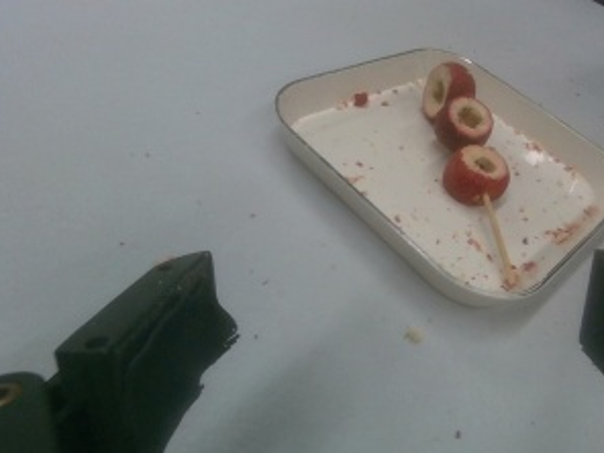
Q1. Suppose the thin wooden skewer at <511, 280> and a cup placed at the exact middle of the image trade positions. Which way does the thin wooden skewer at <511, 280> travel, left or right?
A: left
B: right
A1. A

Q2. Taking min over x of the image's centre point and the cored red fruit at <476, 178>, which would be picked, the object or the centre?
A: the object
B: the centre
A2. B

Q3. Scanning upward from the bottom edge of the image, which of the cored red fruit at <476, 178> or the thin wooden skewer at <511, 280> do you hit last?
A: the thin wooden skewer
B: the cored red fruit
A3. B

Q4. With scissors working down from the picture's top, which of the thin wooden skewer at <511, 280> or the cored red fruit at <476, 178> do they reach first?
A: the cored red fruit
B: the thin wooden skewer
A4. A

